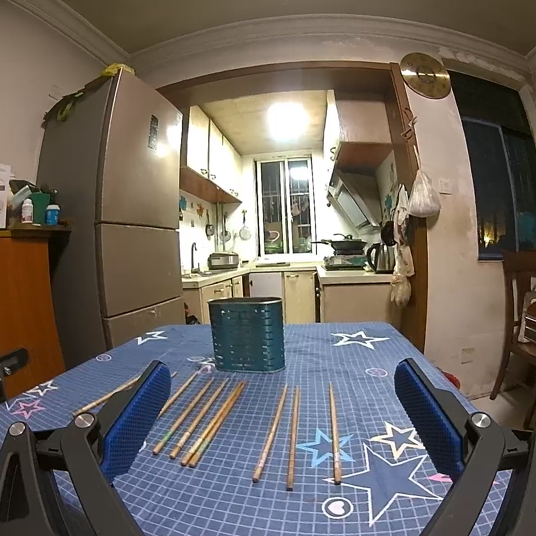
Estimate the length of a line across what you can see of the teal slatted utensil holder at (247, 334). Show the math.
True size ≈ 14.2 cm
Edges: (212, 337), (283, 333)
Apparent size = sqrt((283 - 212)^2 + (337 - 333)^2) = 71 px
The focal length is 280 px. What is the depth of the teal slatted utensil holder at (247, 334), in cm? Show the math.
Depth = focal length * true size / apparent size = 280 * 14.2 / 71 = 56.0 cm
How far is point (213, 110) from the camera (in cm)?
220.4
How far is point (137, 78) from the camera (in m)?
0.883
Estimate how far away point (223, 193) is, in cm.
297.1
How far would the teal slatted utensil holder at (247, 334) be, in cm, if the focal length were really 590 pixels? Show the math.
Depth = focal length * true size / apparent size = 590 * 14.2 / 71 = 118.0 cm
